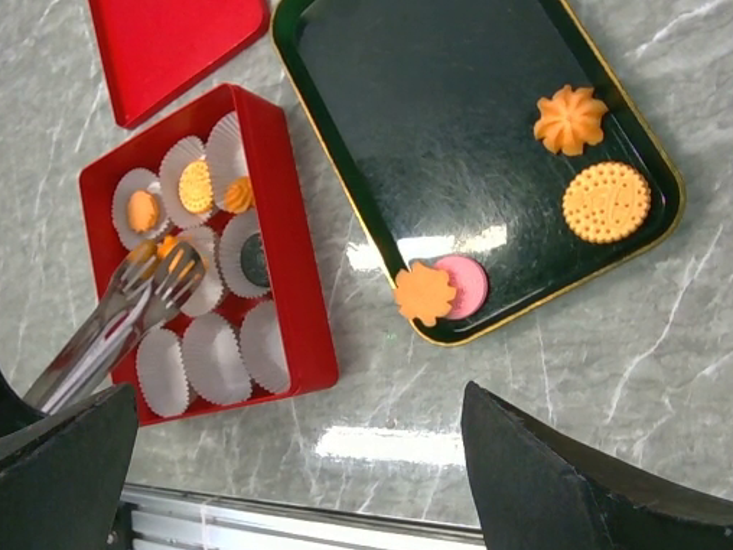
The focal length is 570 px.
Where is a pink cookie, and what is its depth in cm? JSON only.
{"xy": [466, 273], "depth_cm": 39.2}
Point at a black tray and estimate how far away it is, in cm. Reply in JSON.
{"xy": [422, 80], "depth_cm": 41.4}
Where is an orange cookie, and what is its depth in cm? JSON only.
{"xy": [608, 201], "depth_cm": 34.0}
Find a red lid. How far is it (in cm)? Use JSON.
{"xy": [165, 36], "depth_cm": 55.2}
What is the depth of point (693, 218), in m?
0.330
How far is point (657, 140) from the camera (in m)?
0.318
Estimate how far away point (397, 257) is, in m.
0.422
